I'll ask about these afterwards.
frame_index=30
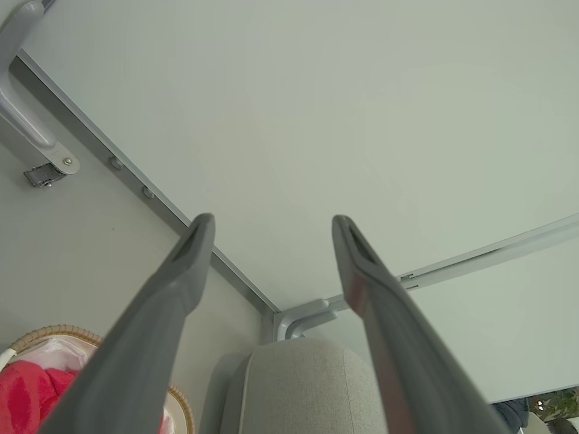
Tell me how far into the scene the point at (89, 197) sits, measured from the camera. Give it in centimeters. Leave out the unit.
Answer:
58.7
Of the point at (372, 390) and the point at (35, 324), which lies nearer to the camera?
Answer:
point at (35, 324)
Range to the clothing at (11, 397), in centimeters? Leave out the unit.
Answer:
26.3
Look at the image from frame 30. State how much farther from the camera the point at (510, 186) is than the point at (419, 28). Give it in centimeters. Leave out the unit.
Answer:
19.8
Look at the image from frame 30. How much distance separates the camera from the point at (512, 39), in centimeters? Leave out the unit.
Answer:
47.5
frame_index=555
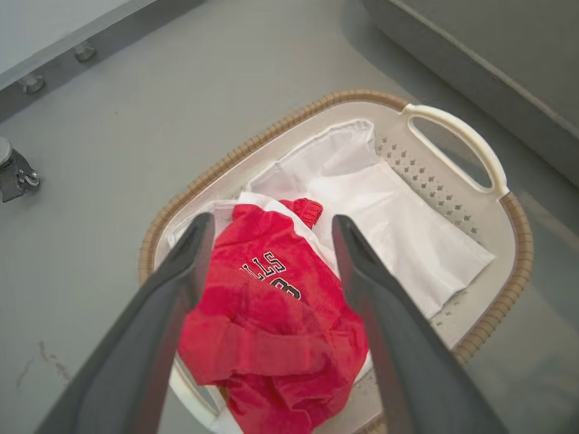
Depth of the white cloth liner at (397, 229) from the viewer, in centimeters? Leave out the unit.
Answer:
32.7
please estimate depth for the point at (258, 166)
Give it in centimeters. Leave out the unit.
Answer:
29.4
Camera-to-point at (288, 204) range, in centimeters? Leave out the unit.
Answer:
33.6
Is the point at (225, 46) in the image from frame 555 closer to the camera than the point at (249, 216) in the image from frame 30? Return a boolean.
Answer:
True
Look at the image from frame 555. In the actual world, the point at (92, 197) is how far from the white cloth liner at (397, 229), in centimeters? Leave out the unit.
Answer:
41.5
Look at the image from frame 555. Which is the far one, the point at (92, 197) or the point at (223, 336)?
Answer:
point at (92, 197)
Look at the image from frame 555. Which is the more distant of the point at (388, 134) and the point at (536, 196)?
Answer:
point at (536, 196)
